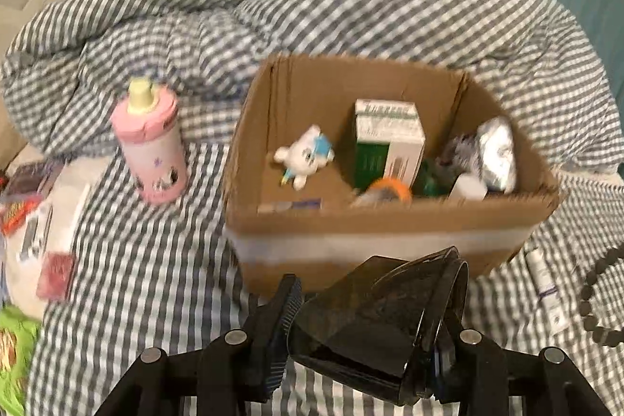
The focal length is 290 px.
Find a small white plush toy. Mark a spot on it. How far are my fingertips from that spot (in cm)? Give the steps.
Where the fingertips would meet: pixel (351, 283), depth ≈ 13.1 cm
Small white plush toy: pixel (306, 160), depth ≈ 34.7 cm
Ahead = object depth - fingertip depth = 34.7 - 13.1 = 21.6 cm
Right of the fingertips ≈ -5.4 cm
Down from the fingertips ≈ -9.0 cm
Distance = √(ahead² + right² + down²) = √(21.6² + (-5.4)² + (-9.0)²) = 24.0 cm
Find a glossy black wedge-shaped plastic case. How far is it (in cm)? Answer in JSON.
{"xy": [377, 325], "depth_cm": 8.1}
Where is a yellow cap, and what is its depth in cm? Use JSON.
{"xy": [141, 94], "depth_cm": 23.6}
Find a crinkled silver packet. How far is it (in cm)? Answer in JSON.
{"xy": [496, 153], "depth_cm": 26.2}
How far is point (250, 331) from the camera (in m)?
0.08
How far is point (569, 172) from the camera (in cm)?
47.5
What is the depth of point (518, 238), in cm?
23.8
